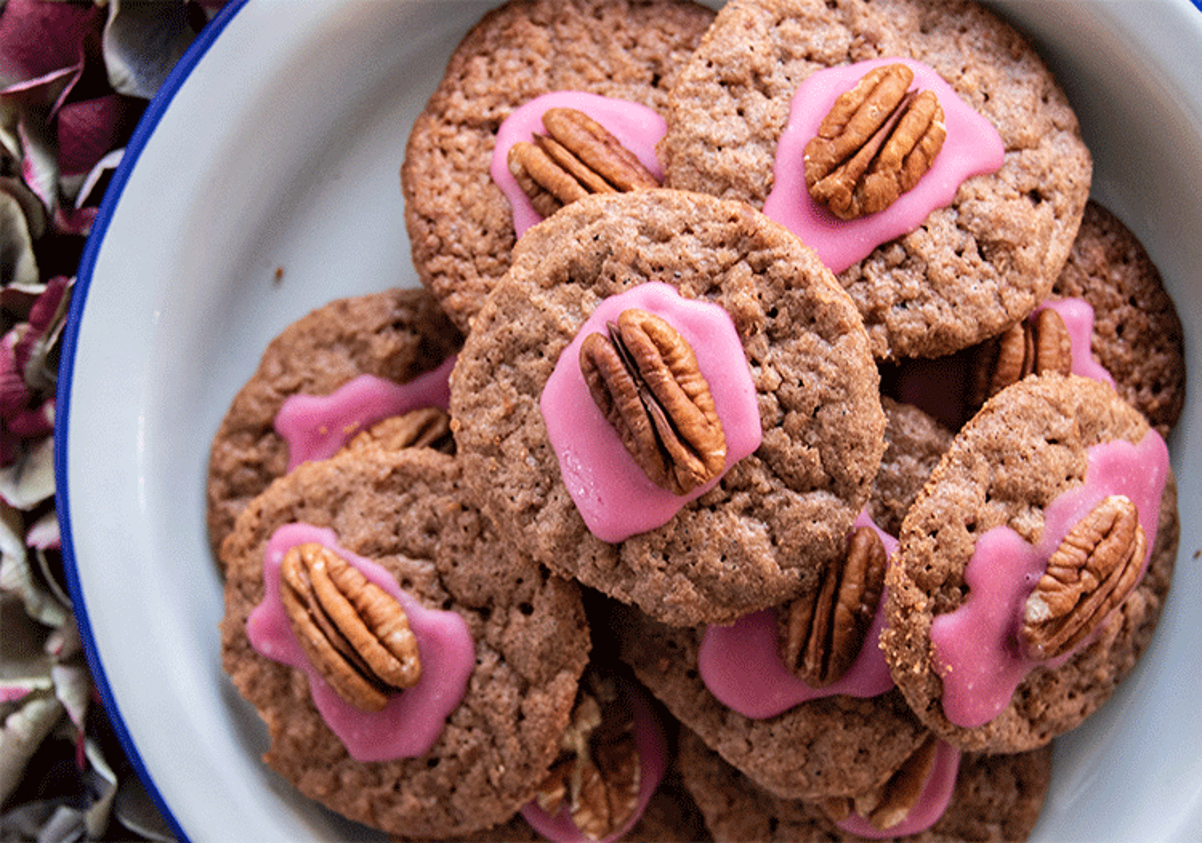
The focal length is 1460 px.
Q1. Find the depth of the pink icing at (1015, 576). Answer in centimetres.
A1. 24.0 centimetres

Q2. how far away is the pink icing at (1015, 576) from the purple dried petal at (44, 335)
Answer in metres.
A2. 0.193 metres

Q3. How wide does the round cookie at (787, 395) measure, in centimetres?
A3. 7.2 centimetres

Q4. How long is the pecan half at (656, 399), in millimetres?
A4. 29 millimetres

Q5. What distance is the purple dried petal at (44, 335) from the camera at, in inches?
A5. 11.5 inches

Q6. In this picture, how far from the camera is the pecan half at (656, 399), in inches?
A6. 9.0 inches

